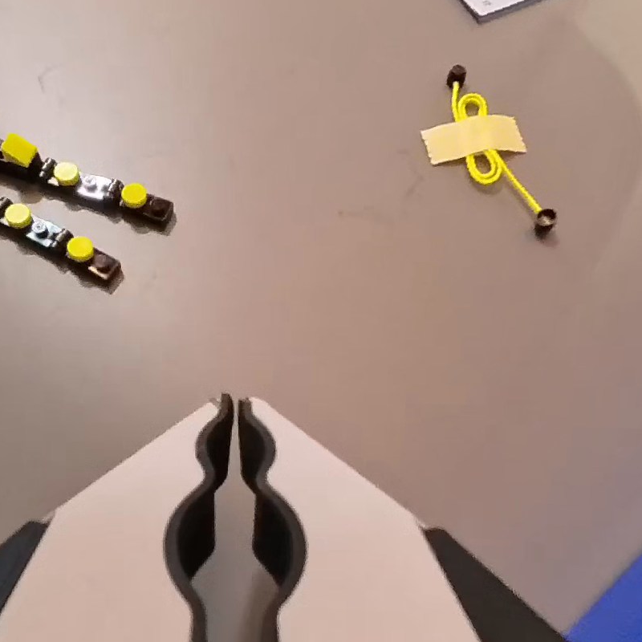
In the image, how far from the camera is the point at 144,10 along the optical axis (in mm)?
272

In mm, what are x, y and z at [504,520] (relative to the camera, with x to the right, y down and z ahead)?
(51, 58, 183)

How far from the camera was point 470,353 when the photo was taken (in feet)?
0.689

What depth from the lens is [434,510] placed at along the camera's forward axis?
0.181 meters

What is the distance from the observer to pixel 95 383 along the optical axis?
189 millimetres

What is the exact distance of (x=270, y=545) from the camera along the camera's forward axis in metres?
0.104

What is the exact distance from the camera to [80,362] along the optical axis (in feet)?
0.629

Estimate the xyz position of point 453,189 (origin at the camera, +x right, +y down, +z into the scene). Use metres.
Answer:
(0.043, -0.040, 0.243)

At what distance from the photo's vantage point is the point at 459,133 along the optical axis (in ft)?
0.834

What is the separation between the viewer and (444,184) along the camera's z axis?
244 millimetres

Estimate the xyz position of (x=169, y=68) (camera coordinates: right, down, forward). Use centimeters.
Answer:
(-5.8, -8.8, 25.8)

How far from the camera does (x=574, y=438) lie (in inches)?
7.84
